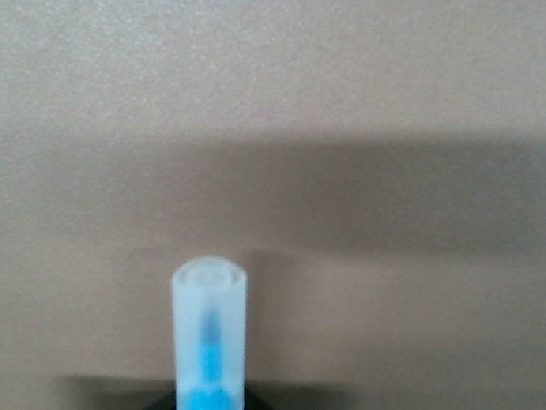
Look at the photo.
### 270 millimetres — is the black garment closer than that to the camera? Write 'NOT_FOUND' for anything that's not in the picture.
NOT_FOUND

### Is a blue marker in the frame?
Yes.

